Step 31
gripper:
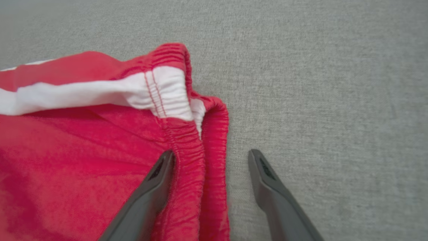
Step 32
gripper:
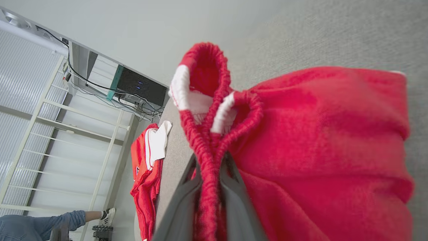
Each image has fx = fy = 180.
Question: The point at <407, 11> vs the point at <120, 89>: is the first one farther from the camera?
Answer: Nope.

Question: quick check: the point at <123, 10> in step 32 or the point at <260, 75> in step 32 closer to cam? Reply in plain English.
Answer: Checking the point at <123, 10> in step 32 against the point at <260, 75> in step 32, the one with less depth is the point at <260, 75> in step 32.

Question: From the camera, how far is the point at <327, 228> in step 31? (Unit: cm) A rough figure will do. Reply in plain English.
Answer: The camera sees the point at <327, 228> in step 31 at a depth of 8 cm.

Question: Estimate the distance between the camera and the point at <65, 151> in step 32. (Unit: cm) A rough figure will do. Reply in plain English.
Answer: From the lens, the point at <65, 151> in step 32 is about 210 cm away.

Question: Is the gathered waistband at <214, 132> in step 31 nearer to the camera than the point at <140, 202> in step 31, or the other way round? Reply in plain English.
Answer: Between the point at <140, 202> in step 31 and the gathered waistband at <214, 132> in step 31, the one more in the foreground is the point at <140, 202> in step 31.

